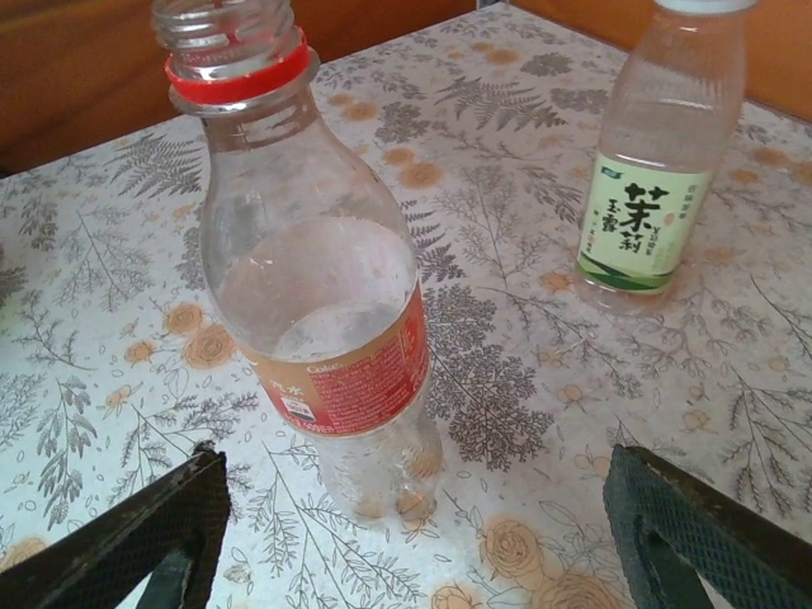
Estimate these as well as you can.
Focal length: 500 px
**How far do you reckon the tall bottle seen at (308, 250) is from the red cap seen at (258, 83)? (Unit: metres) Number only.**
0.040

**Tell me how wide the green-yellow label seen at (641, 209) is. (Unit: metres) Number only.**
0.055

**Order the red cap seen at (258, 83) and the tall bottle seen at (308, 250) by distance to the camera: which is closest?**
red cap

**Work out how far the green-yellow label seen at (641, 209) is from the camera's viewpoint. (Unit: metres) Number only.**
0.263

